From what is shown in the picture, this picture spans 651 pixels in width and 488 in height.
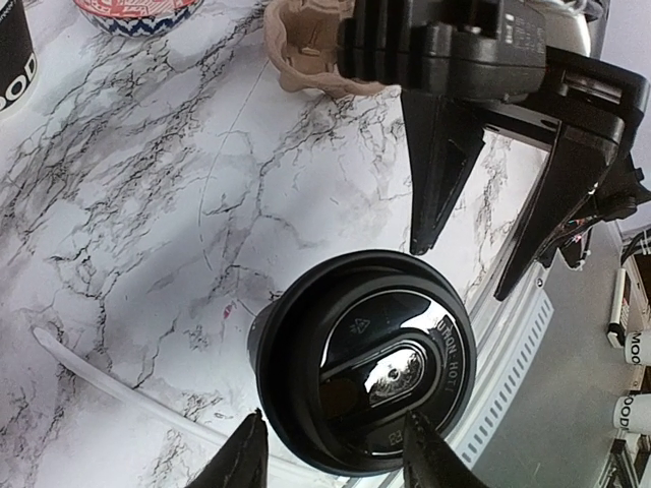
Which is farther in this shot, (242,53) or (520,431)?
(520,431)

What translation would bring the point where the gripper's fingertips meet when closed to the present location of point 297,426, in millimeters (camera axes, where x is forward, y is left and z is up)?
(7, 12, -3)

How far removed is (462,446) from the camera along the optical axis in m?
0.272

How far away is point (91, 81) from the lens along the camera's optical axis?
19.5 cm

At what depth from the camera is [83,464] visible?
6.00 inches

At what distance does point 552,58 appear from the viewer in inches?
3.56

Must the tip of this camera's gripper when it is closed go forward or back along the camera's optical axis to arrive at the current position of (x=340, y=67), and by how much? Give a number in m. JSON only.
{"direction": "back", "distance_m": 0.030}

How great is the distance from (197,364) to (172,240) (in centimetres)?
8.1

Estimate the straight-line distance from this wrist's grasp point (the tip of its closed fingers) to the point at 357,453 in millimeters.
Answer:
16

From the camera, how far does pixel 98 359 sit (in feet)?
0.568

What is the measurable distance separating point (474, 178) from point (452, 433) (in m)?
0.252

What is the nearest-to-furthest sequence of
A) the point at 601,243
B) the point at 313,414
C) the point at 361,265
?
the point at 313,414, the point at 361,265, the point at 601,243

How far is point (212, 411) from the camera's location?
196 mm

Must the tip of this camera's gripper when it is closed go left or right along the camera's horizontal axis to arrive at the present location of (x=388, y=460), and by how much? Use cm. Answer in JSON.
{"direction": "right", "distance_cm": 1.8}

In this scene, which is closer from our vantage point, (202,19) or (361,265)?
(361,265)

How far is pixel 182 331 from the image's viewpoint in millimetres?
199

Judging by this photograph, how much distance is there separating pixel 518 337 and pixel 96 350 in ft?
1.246

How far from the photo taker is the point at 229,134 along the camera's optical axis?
0.235 meters

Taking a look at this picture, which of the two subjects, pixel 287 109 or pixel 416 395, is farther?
pixel 287 109

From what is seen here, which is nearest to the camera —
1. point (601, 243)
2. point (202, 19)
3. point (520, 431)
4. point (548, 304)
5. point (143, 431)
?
point (143, 431)

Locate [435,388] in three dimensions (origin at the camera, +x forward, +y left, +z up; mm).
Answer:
(114, -38, -50)

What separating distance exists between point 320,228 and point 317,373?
6.30 inches

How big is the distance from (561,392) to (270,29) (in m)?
0.506

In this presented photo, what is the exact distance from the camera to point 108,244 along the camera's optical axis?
0.188m

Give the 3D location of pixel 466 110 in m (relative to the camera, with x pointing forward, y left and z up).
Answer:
(0.139, -0.061, 0.064)

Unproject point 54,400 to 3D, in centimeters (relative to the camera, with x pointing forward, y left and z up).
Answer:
(15.4, 17.6, -9.4)

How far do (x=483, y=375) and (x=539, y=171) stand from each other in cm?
28.3
